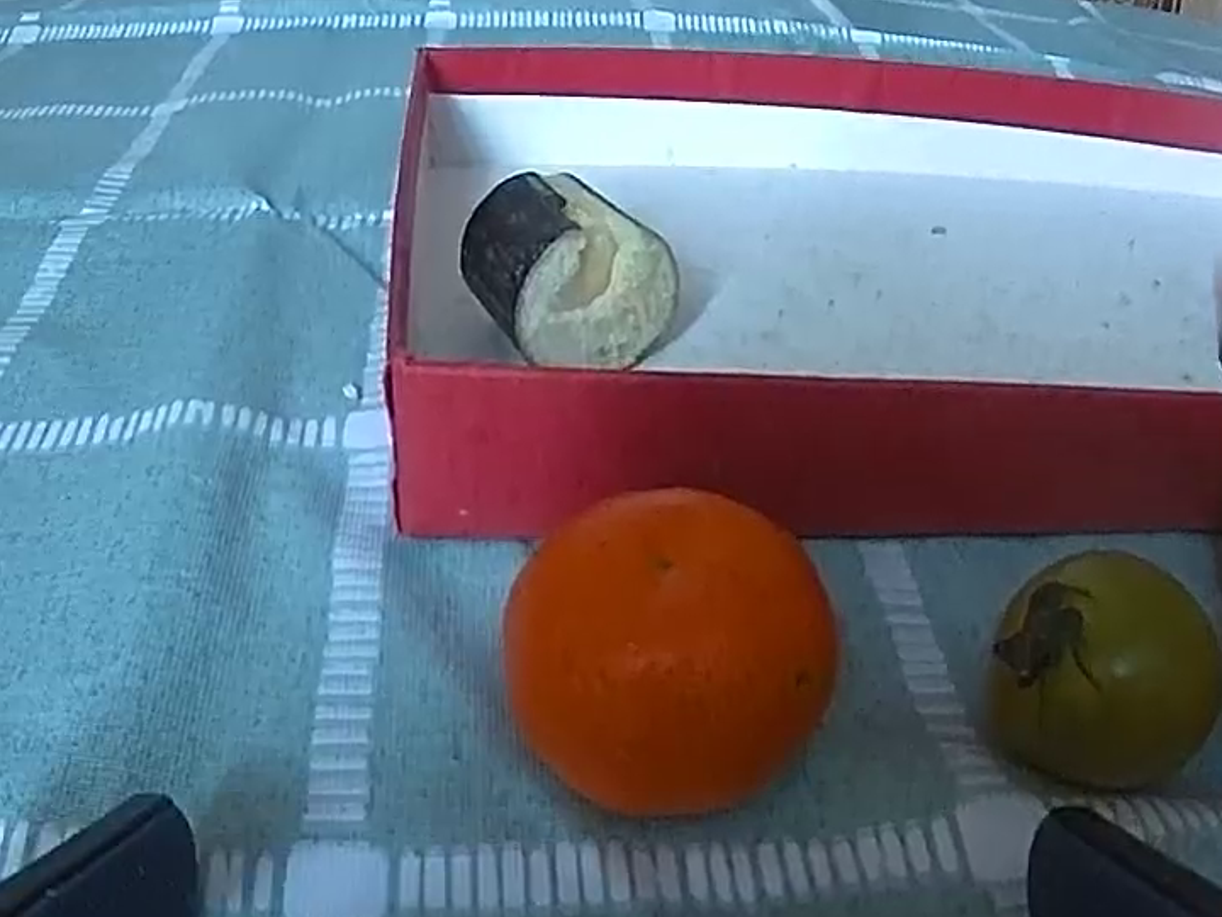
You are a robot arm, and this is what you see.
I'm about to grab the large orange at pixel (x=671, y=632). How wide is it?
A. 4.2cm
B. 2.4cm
A
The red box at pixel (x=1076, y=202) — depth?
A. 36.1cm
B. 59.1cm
A
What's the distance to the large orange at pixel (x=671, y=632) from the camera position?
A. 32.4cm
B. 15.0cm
B
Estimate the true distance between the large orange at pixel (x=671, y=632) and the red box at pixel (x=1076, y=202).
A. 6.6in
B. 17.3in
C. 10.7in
C
